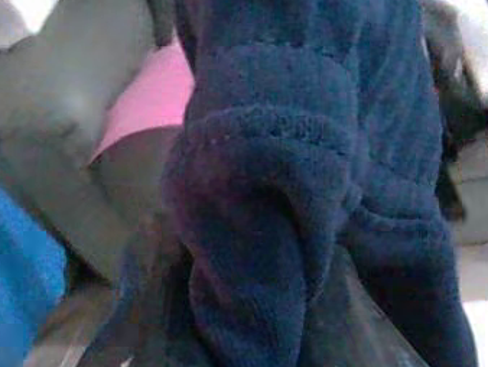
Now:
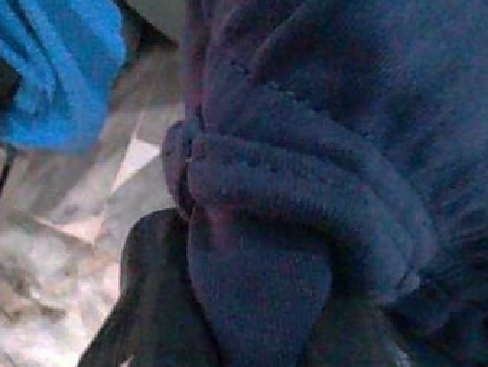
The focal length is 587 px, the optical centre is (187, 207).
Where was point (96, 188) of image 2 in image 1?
out of view
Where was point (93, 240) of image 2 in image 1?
out of view
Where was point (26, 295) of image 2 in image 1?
out of view
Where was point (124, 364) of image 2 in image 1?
on the gripper
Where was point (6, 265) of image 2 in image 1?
out of view
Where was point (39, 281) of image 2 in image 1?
out of view
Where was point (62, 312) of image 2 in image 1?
out of view
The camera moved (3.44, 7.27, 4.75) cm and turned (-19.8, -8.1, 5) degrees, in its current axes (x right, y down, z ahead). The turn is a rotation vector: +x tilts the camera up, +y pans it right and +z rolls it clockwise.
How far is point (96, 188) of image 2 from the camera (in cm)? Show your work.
Same point in image 1: out of view, so can't triangulate
Estimated depth ≈ 121.8 cm
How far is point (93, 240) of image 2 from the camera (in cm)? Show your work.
Same point in image 1: out of view, so can't triangulate
Estimated depth ≈ 115.4 cm
